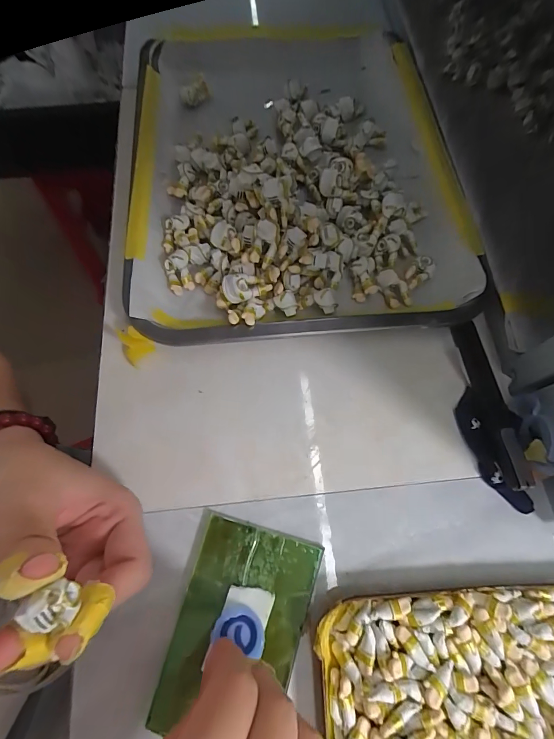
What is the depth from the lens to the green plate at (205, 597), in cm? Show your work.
Edges: (222, 514), (163, 736)
Real size parallel to the image plane ≈ 12.5 cm
Size in pixels = sqrt((222 - 163)^2 + (736 - 514)^2) = 230 px
Focal length ≈ 340 px
Depth = focal length * real size / size in pixels = 340 * 12.5 / 230 = 18.5 cm
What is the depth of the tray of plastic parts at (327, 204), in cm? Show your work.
Edges: (125, 245), (482, 245)
Real size parallel to the image plane ≈ 29.8 cm
Size in pixels = 482 - 125 = 357 px
Depth = focal length * real size / size in pixels = 340 * 29.8 / 357 = 28.4 cm
